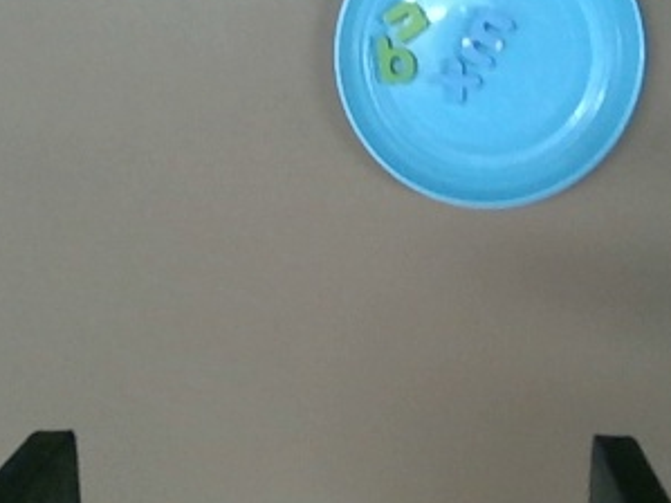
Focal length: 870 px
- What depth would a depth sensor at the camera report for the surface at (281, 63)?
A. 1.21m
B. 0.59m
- B.
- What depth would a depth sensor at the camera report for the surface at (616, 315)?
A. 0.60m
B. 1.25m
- A.
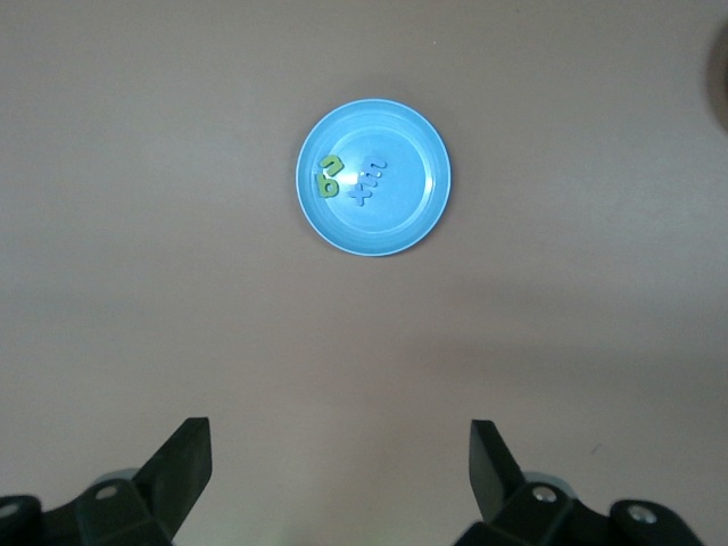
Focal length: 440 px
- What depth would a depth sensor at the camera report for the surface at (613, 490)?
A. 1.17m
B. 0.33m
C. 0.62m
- C.
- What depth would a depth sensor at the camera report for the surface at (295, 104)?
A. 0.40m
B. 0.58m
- B.
